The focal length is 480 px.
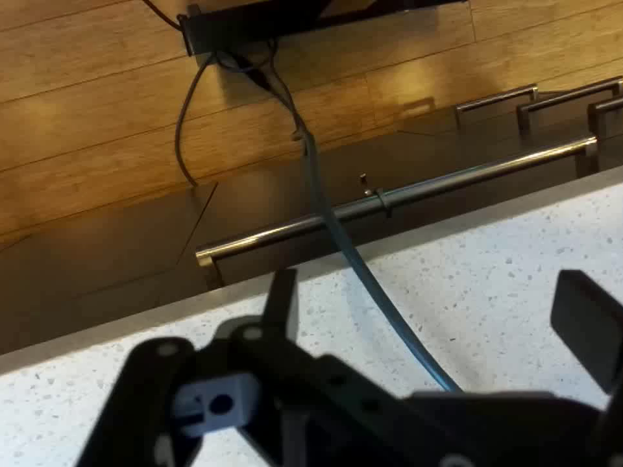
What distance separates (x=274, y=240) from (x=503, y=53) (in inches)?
41.80

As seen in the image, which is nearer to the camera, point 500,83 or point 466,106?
point 466,106

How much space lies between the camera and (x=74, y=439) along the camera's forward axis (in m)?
0.302

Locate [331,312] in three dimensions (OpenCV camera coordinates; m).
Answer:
(0.013, 0.050, 0.303)

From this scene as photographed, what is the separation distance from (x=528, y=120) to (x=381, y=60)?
55.1 cm

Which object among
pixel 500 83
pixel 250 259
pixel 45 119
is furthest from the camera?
pixel 500 83

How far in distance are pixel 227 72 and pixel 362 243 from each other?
0.871m

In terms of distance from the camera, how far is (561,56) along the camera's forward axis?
3.912ft

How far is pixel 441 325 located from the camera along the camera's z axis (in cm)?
31.8

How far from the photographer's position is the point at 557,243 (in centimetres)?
31.4

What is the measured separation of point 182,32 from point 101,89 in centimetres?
21.9

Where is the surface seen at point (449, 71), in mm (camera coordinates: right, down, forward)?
(341, -400, 1164)

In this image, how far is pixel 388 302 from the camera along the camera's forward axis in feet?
0.944

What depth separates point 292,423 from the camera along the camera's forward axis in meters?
0.096

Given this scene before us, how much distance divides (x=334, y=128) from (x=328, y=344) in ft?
2.988

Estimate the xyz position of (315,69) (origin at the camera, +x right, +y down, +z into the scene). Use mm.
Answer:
(11, -384, 1119)

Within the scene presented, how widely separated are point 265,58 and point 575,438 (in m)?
1.109

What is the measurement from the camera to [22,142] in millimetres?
1059

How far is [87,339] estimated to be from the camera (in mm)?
295

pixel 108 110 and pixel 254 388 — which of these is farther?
pixel 108 110

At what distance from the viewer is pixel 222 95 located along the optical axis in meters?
1.098

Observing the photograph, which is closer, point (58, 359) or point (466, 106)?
point (58, 359)

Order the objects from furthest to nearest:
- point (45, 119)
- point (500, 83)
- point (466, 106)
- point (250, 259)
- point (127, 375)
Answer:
point (500, 83) → point (45, 119) → point (466, 106) → point (250, 259) → point (127, 375)
